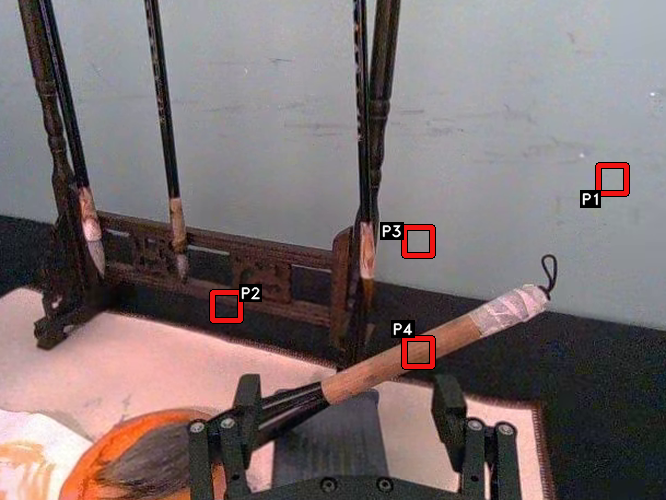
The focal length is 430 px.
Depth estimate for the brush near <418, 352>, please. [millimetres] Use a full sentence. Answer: The distance from the camera to the brush near <418, 352> is 203 millimetres.
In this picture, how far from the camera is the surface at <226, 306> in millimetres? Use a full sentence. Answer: The surface at <226, 306> is at a depth of 411 millimetres.
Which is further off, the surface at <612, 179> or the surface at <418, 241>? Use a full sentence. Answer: In terms of distance to the camera, between the surface at <612, 179> and the surface at <418, 241> the larger belongs to the surface at <418, 241>.
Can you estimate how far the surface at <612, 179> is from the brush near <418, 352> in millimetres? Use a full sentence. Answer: Measured point to point, the brush near <418, 352> and the surface at <612, 179> are 285 millimetres apart.
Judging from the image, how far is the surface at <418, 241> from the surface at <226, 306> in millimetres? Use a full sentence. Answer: The actual distance between the surface at <418, 241> and the surface at <226, 306> is close to 204 millimetres.
